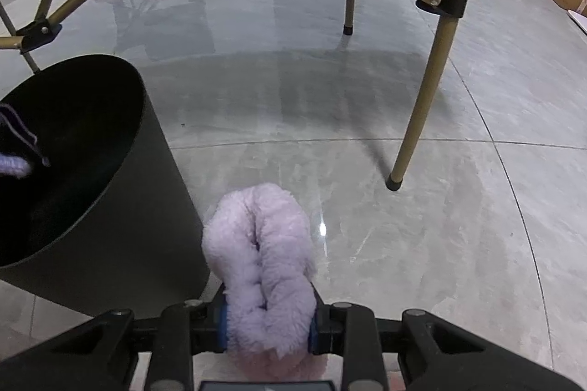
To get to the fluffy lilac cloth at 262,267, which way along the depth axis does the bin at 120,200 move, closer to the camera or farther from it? closer
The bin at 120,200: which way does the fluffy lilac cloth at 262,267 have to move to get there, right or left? left
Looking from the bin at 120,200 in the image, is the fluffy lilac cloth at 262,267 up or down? down
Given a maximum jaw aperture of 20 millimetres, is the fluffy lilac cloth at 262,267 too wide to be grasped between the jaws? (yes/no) yes
